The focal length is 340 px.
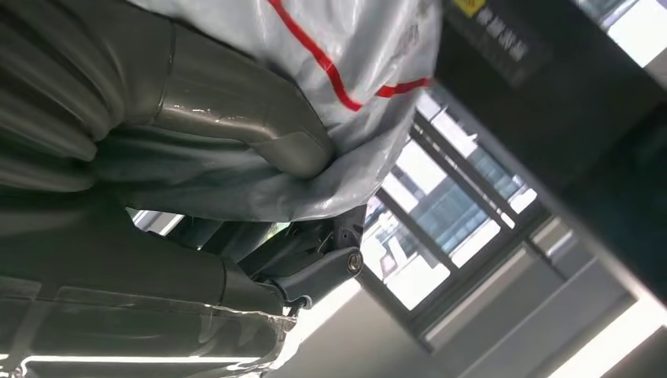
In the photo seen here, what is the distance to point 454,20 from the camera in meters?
0.332

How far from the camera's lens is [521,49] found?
0.327 m

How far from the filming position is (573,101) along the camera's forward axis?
1.063 ft

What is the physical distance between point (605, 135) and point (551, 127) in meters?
0.049

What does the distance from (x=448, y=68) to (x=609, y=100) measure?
0.153 m

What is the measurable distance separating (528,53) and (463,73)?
6.3 centimetres

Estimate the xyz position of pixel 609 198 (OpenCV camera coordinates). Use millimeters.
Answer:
(271, 4, 327)

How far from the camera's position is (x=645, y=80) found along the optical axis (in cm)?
31.4

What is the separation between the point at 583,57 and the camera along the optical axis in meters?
0.320

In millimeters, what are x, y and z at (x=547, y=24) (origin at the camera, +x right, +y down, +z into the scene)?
(207, -163, 323)

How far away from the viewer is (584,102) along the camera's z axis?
0.323 metres

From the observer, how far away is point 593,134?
1.063 ft

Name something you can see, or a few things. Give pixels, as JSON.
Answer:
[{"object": "grey-white bag", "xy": [315, 87]}]

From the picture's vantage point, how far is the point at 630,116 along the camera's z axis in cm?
31.8
